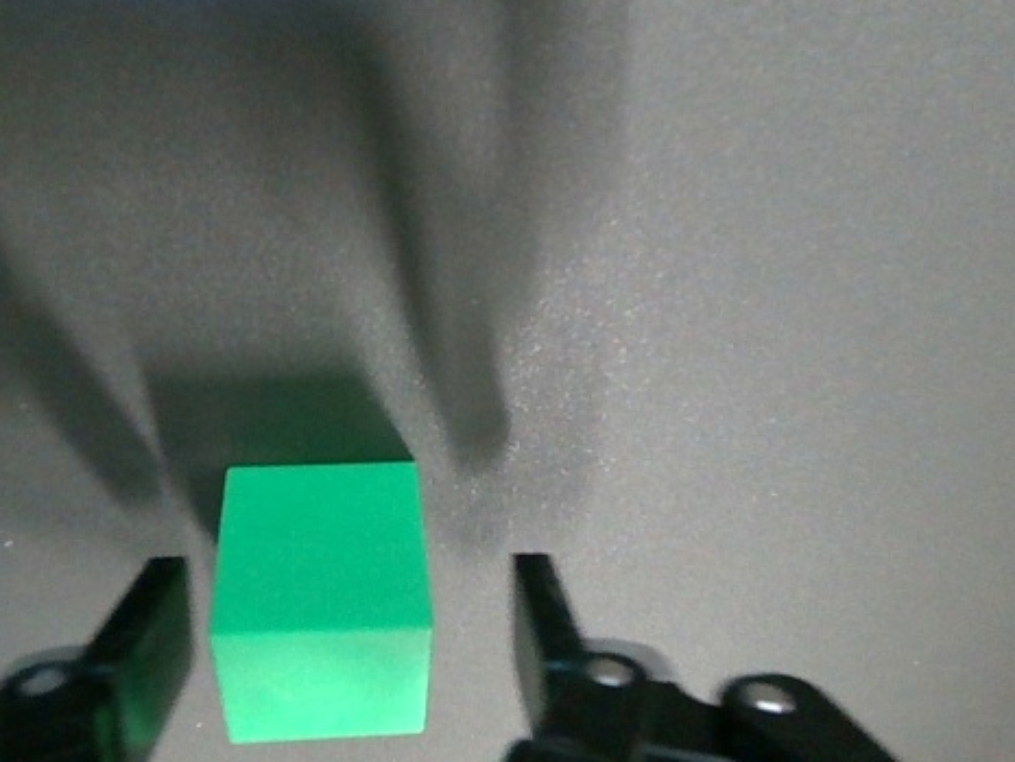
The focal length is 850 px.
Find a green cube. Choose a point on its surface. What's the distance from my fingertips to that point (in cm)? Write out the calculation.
Where the fingertips would meet: pixel (353, 632), depth ~ 16.4 cm
Green cube: pixel (324, 610), depth ~ 13.4 cm
Forward = object depth - fingertip depth = 13.4 - 16.4 = -3.0 cm
Right of the fingertips ~ -0.3 cm
Down from the fingertips ~ -1.5 cm
Straight-line distance = sqrt(forward**2 + right**2 + down**2) = sqrt((-3.0)**2 + (-0.3)**2 + (-1.5)**2) = 3.4 cm
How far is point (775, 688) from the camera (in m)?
0.106
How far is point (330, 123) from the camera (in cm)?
11.4
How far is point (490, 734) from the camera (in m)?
0.227
